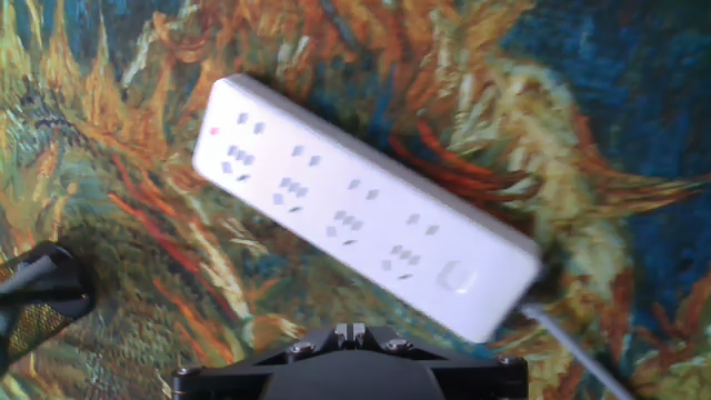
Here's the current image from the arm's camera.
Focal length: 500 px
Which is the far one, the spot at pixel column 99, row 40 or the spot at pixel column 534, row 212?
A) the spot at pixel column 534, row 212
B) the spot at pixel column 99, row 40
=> B
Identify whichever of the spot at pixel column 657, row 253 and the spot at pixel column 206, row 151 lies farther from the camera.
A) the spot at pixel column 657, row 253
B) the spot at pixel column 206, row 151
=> B
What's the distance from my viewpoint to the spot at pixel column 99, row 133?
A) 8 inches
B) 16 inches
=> B
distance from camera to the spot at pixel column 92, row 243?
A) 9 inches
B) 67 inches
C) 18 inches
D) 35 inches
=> C
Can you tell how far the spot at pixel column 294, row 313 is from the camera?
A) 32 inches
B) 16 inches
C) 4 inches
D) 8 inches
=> B
